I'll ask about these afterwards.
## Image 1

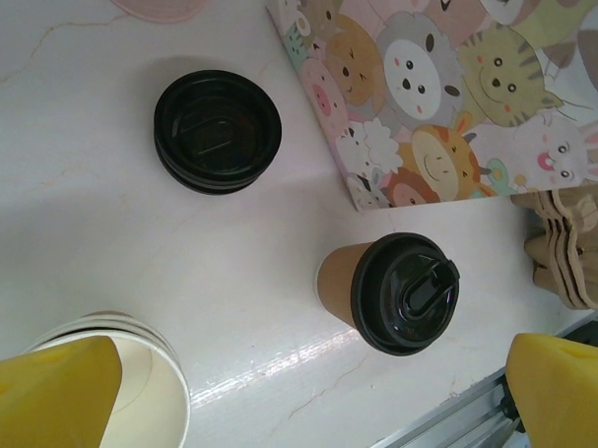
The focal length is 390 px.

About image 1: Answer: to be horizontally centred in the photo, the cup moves right.
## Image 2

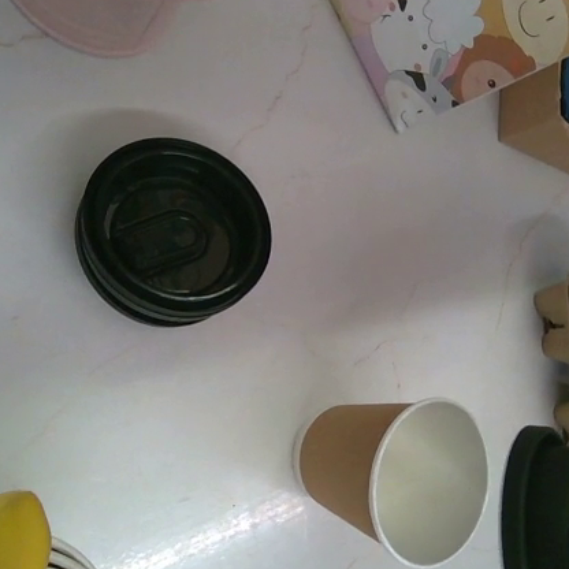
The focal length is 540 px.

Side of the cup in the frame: right.
